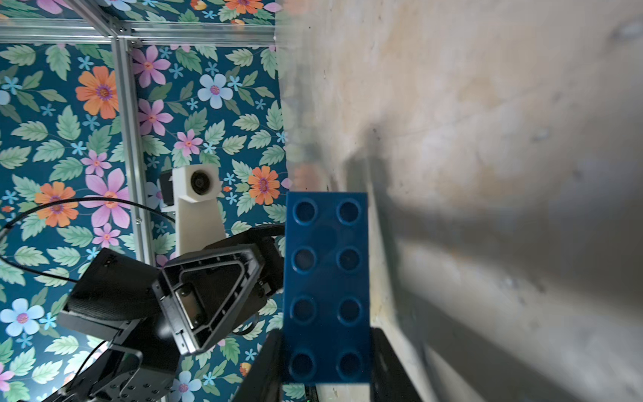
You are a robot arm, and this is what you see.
Q1. Point <268, 117> — depth, in millimeters? Roughly is fine. Reply in plain English.
A1. The distance from the camera to point <268, 117> is 718 mm.

Q2. how far away is point <183, 107> from the camera in this shot
(Unit: millimeters) Roughly is fine. Reply in plain English.
A2. Point <183, 107> appears at a camera distance of 675 mm.

Q3. Compute the norm of the vector from point <319, 313> to point <112, 159>. (Unit: millimeters) Roughly is fine. Reply in plain English.
A3. Point <319, 313> and point <112, 159> sit about 783 mm from each other.

Q4. How far does point <319, 313> lie from the point of view of this shot, in millimeters? Roughly is fine. Reply in plain English.
A4. In camera coordinates, point <319, 313> has a depth of 84 mm.

Q5. What's the camera's distance to point <151, 118>, in millimeters? Roughly is fine. Reply in plain English.
A5. The z-distance from the camera to point <151, 118> is 661 mm.

Q6. Depth to point <196, 333>, please. (Unit: millimeters) Roughly is fine. Reply in plain English.
A6. The distance between the lens and point <196, 333> is 163 mm.

